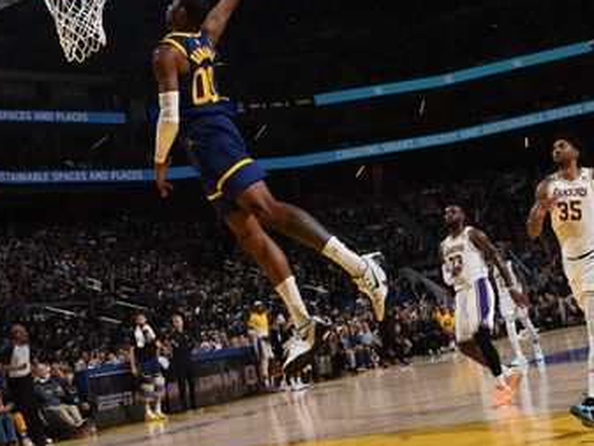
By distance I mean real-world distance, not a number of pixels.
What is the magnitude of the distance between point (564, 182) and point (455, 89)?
3283 cm

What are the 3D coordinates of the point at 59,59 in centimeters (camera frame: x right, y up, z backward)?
(-926, 636, -3380)

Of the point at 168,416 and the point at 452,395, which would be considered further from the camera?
the point at 168,416

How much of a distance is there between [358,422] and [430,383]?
468 cm

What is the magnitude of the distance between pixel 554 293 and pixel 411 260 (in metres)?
6.67

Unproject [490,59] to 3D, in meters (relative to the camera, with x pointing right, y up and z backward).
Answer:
(7.53, 6.44, -35.18)

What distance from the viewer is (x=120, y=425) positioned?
16.6 meters

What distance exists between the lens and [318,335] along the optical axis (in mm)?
5364

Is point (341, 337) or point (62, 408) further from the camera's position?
point (341, 337)

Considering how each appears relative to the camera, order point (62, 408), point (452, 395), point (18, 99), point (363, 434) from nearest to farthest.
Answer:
point (363, 434) < point (452, 395) < point (62, 408) < point (18, 99)

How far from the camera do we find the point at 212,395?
18.8 m

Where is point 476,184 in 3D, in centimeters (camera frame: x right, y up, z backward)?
(703, 158, -3593)

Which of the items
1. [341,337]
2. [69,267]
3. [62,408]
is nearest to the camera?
[62,408]

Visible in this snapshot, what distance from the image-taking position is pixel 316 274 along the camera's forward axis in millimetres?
31001

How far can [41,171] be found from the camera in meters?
31.0

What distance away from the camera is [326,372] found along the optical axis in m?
21.3

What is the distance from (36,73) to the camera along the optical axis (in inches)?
1286

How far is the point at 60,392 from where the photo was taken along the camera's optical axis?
15342 millimetres

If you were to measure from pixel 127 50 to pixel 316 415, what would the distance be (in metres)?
25.7

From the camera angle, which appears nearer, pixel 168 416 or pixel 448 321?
pixel 168 416

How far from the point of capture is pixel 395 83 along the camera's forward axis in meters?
35.5

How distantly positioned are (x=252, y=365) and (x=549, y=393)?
11.5m

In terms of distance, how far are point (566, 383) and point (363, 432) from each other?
3.02m
